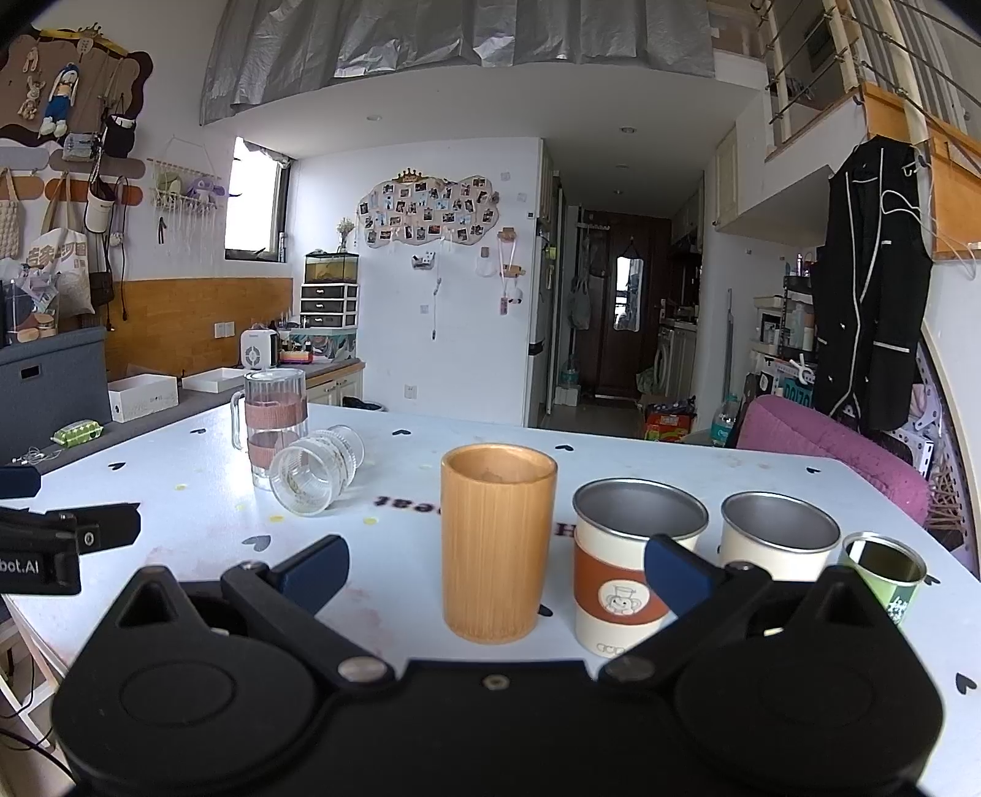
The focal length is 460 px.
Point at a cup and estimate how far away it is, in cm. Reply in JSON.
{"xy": [498, 491], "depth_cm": 23.4}
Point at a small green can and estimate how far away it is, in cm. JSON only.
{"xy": [870, 552], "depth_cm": 24.4}
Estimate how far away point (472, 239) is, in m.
2.433
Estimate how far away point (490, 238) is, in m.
2.412
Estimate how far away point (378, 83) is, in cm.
150.5
